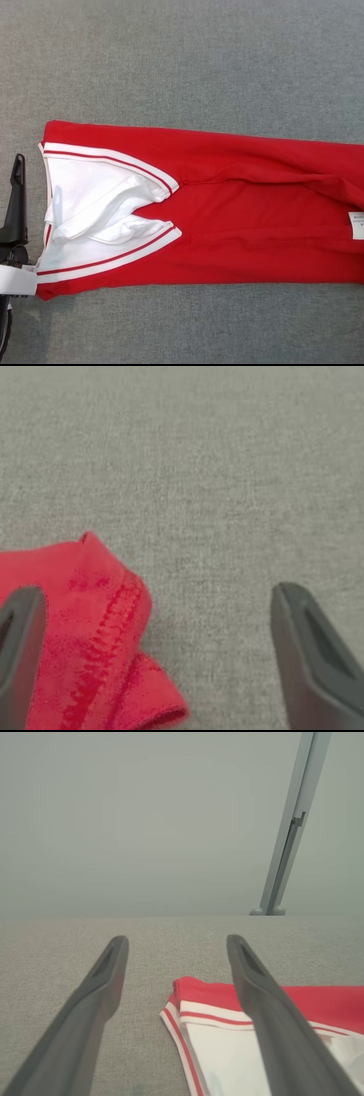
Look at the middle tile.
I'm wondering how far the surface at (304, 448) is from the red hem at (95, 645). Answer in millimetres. Straight line: 120 millimetres.
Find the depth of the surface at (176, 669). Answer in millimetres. I'd say 144 millimetres.
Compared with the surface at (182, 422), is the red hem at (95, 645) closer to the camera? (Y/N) Y
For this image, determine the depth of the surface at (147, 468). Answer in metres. Close to 0.211 metres.
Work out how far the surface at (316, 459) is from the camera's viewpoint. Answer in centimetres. Roughly 20.7 centimetres from the viewpoint.
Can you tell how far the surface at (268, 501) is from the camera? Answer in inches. It's about 7.5 inches away.
